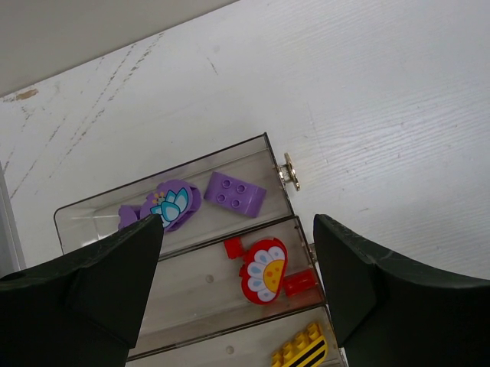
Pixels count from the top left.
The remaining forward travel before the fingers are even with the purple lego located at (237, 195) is 0.108 m.
